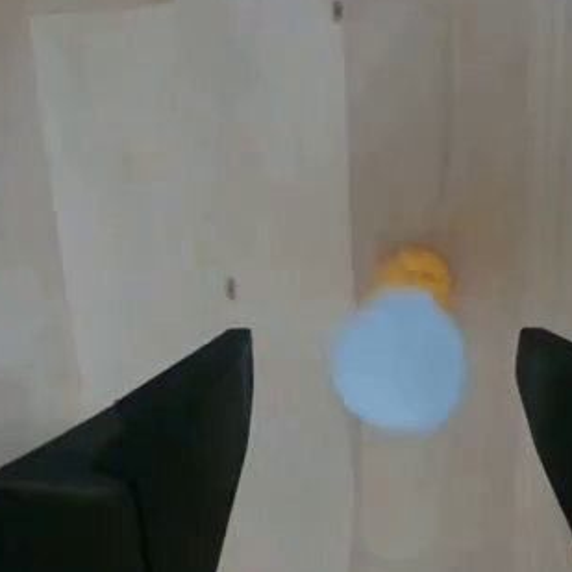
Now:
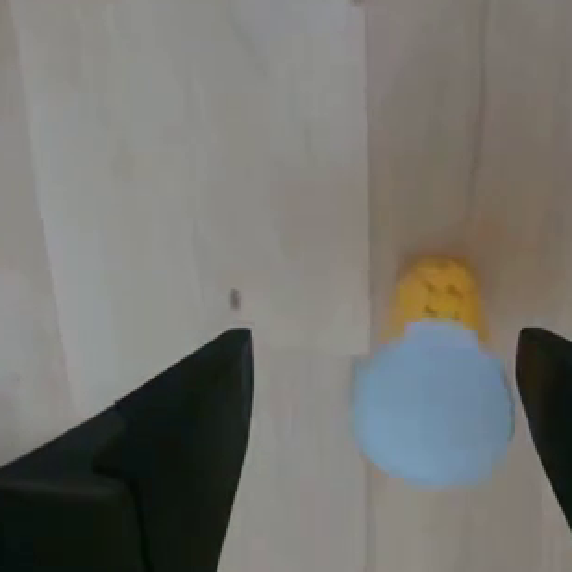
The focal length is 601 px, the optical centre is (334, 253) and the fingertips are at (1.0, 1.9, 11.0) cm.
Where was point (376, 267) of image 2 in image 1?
[358, 258]
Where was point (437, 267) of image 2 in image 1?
[413, 255]
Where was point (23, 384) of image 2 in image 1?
[36, 371]
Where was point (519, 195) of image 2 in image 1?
[483, 190]
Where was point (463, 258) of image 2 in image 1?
[436, 247]
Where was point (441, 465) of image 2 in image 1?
[411, 415]
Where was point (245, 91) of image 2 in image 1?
[239, 102]
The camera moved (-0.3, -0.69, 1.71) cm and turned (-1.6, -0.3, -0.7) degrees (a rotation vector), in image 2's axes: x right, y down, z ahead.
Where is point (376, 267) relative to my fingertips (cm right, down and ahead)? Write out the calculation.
In image 1: (358, 258)
Lens distortion: small
With the camera's turn undone = (358, 258) rotated by (1.6, 0.3, 0.7) degrees = (361, 242)
Shift in y = 242 - 267 = -25 px
Pixels from centre = 242 - 253 = -11 px
Depth = (focal length × move down - pixels from centre × move ahead) / shift = (601 × (-0.69) - (-11) × 1.71) / (-25) = (-414.69 - (-18.81)) / (-25) = -395.88 / (-25) = 15.8 cm
Right of the camera = (x - centre x) × depth / focal length = (376 - 334) × 15.8 / 601 = 1.1 cm
Down from the camera = (y - centre y) × depth / focal length = (267 - 253) × 15.8 / 601 = 0.4 cm
Offset = (right, down, depth) - fingertips = (1.1, 0.4, 15.8) - (1.0, 1.9, 11.0) = (0.1, -1.5, 4.8) cm
Would the fingertips close on that exact spot? no
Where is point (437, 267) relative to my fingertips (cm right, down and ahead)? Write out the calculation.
In image 1: (413, 255)
Lens distortion: small
With the camera's turn undone = (413, 255) rotated by (1.6, 0.3, 0.7) degrees = (416, 239)
Shift in y = 239 - 267 = -28 px
Pixels from centre = 239 - 253 = -14 px
Depth = (focal length × move down - pixels from centre × move ahead) / shift = (601 × (-0.69) - (-14) × 1.71) / (-28) = (-414.69 - (-23.94)) / (-28) = -390.75 / (-28) = 14.0 cm
Right of the camera = (x - centre x) × depth / focal length = (437 - 334) × 14.0 / 601 = 2.4 cm
Down from the camera = (y - centre y) × depth / focal length = (267 - 253) × 14.0 / 601 = 0.3 cm
Offset = (right, down, depth) - fingertips = (2.4, 0.3, 14.0) - (1.0, 1.9, 11.0) = (1.4, -1.6, 3.0) cm
Would the fingertips close on that exact spot? no
